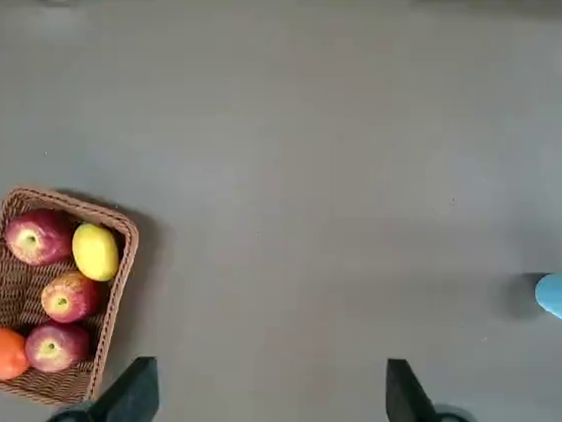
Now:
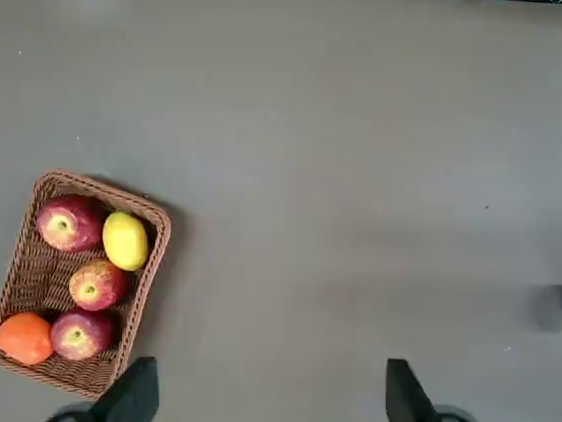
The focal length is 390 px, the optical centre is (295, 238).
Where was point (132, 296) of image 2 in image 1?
[105, 306]
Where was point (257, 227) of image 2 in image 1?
[227, 231]
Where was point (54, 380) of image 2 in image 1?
[32, 393]
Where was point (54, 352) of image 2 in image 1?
[30, 365]
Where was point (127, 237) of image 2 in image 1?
[97, 248]
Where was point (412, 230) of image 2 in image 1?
[380, 226]
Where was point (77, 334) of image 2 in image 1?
[51, 346]
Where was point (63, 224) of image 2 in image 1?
[32, 238]
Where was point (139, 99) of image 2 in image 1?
[104, 112]
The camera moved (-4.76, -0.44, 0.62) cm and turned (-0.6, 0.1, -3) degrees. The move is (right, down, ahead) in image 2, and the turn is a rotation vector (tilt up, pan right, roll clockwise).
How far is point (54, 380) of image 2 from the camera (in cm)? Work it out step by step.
Match in image 1: (32, 393)
Lens distortion: small
Without the rotation = (32, 393) rotated by (0.6, -0.1, 3) degrees = (24, 375)
Disparity in x = 24 - 54 = -30 px
Pixels from centre = 24 - 295 = -271 px
Depth = (focal length * move right - pixels from centre * move ahead) / disparity = (390 * (-4.76) - (-271) * 0.62) / (-30) = (-1856.4 - (-168.02)) / (-30) = -1688.38 / (-30) = 56.3 cm
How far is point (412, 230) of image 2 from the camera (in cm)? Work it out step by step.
Match in image 1: (380, 226)
Lens distortion: small
Without the rotation = (380, 226) rotated by (0.6, -0.1, 3) degrees = (380, 226)
Disparity in x = 380 - 412 = -32 px
Pixels from centre = 380 - 295 = 85 px
Depth = (focal length * move right - pixels from centre * move ahead) / disparity = (390 * (-4.76) - 85 * 0.62) / (-32) = (-1856.4 - 52.7) / (-32) = -1909.1 / (-32) = 59.7 cm
